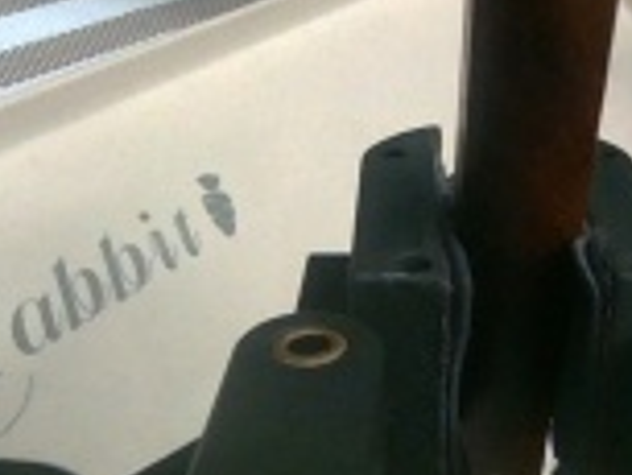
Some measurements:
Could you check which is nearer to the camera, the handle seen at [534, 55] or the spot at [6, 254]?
handle seen at [534, 55]

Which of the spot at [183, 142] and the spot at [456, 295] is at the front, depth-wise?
spot at [456, 295]

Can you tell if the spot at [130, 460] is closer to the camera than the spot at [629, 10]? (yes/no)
Yes

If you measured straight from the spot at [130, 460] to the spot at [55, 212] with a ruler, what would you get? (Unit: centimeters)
6

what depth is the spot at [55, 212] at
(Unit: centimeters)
23

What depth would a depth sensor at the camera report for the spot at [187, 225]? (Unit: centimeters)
24

